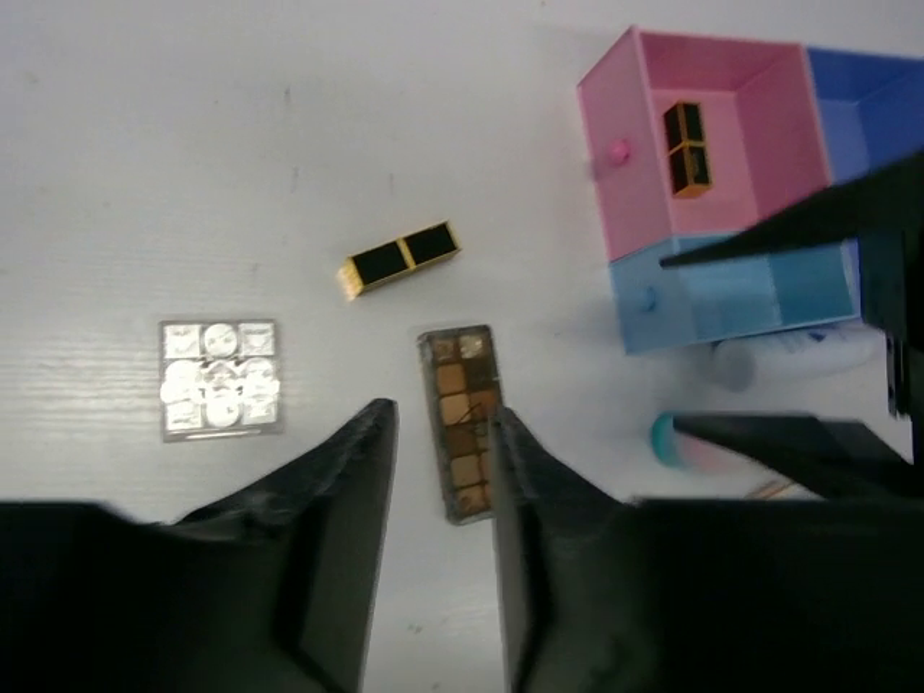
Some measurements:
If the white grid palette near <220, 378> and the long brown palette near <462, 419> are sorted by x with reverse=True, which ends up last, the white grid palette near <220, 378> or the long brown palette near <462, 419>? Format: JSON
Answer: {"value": "the white grid palette"}
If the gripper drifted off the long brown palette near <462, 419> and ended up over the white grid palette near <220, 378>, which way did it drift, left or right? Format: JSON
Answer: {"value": "left"}
